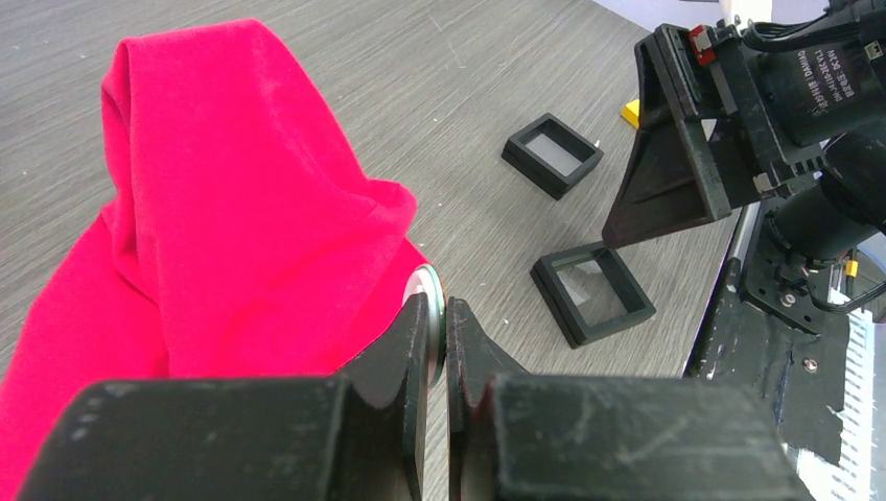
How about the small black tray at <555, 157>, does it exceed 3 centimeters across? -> Yes
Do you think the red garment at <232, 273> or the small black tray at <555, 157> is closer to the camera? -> The red garment
